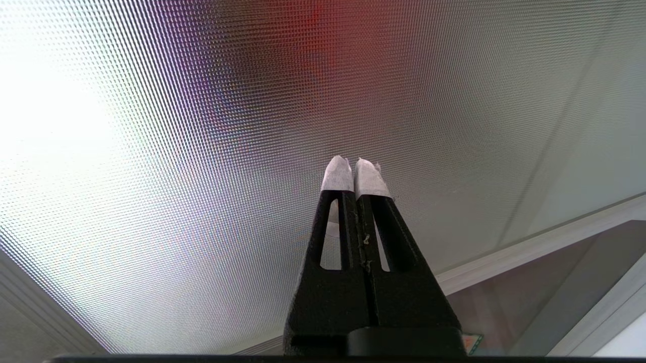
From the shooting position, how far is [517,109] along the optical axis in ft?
1.00

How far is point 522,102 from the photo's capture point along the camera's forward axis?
302mm

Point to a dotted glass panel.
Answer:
(202, 176)

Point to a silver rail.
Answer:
(529, 246)
